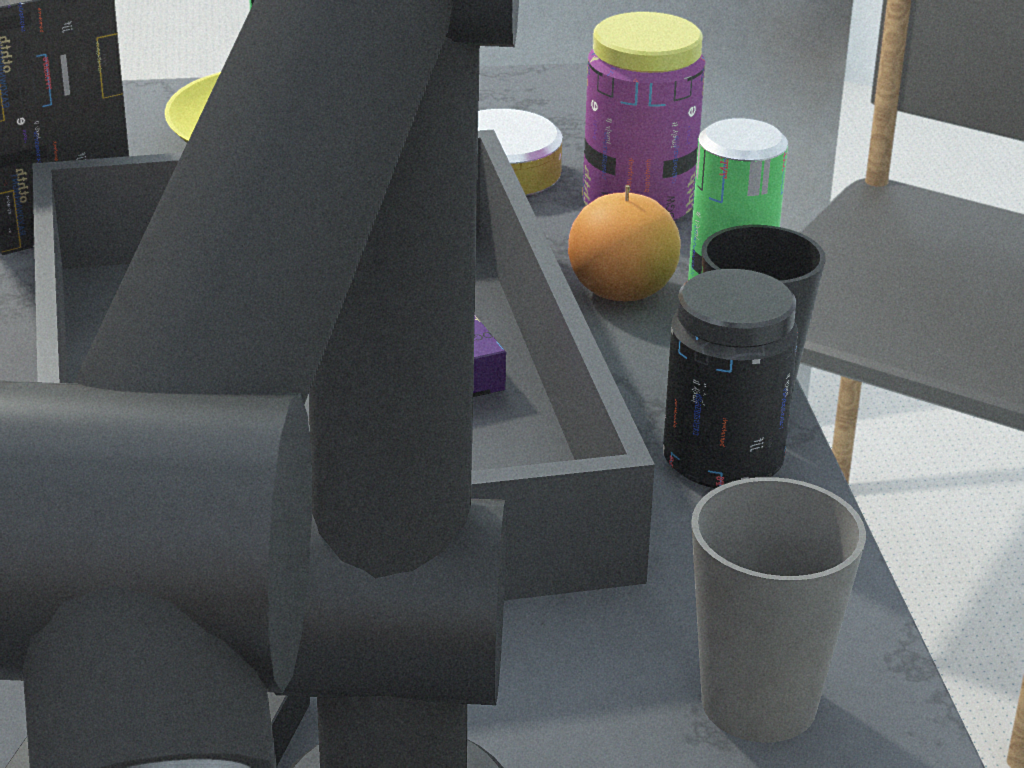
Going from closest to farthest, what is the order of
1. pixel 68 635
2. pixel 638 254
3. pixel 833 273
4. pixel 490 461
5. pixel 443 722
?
pixel 68 635
pixel 443 722
pixel 490 461
pixel 638 254
pixel 833 273

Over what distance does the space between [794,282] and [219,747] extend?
0.681m

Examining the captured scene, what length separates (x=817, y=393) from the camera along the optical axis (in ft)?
9.422

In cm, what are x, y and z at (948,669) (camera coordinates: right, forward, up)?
(51.7, 235.9, -33.8)

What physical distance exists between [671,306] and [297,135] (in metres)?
0.712

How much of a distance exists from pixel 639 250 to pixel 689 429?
0.613 feet

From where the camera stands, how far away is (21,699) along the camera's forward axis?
37.44 inches

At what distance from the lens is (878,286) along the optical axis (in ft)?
7.218

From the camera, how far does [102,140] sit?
1322mm

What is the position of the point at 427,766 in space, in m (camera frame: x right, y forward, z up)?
(-0.034, 0.803, -0.154)

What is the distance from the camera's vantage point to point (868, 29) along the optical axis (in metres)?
3.750

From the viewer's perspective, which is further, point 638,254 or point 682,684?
point 638,254

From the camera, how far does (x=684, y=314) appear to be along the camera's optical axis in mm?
1068

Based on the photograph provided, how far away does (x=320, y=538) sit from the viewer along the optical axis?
76.0 cm

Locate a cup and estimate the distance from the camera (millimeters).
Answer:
[766, 615], 883 millimeters

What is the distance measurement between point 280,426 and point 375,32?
0.160 meters

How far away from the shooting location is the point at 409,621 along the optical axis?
0.750 m

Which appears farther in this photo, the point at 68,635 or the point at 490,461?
the point at 490,461
